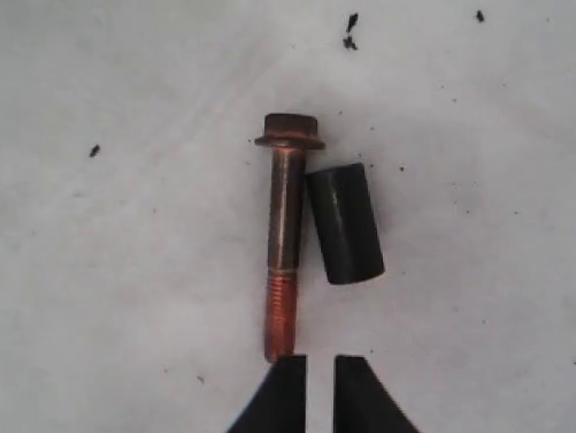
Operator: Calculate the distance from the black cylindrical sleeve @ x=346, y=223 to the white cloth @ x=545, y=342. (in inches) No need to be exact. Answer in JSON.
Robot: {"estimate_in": 3}
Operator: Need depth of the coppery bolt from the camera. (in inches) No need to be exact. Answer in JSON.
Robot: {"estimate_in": 6}
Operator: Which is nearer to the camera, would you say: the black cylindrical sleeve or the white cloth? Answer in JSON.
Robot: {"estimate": "black cylindrical sleeve"}
